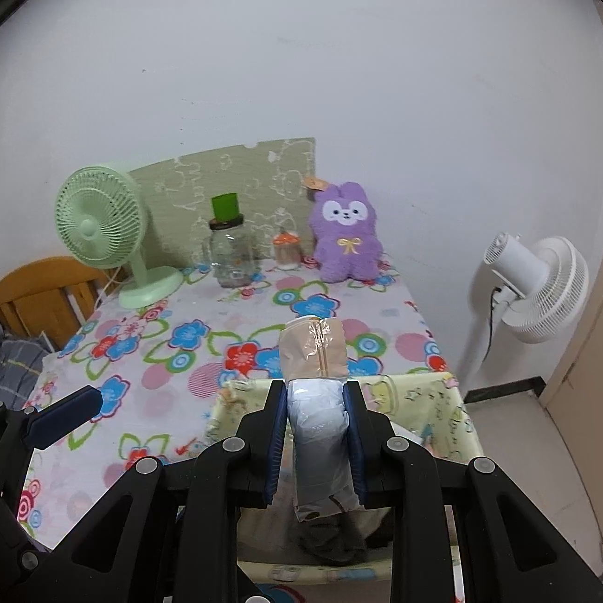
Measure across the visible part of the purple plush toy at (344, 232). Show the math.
Actual span ≈ 12.1 cm
Edges: (316, 237), (375, 228)
Span in pixels = √((375 - 316)² + (237 - 228)²) = 60 px
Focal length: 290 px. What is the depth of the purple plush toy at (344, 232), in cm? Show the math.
Depth = focal length × actual span / span in pixels = 290 × 12.1 / 60 = 58.5 cm
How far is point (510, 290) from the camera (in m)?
0.572
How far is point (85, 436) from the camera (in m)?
0.273
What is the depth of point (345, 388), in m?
0.111
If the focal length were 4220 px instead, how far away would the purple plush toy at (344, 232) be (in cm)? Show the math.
Depth = focal length × actual span / span in pixels = 4220 × 12.1 / 60 = 851.0 cm
